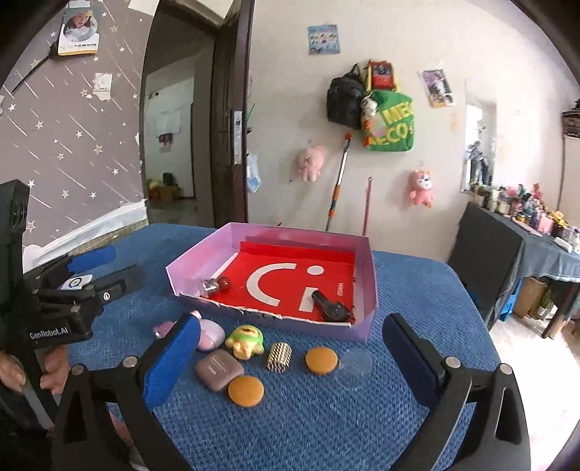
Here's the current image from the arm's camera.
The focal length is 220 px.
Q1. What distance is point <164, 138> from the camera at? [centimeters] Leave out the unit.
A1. 365.1

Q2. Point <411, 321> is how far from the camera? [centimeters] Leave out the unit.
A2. 30.6

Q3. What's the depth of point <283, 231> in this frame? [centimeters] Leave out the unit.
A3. 47.4

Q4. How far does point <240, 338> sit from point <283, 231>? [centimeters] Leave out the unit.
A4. 27.5

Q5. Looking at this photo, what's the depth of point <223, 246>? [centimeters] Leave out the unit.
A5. 48.8

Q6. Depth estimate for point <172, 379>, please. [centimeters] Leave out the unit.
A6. 7.1

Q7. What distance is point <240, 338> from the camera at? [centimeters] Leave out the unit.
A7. 24.5

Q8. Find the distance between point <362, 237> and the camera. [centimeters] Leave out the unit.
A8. 43.4

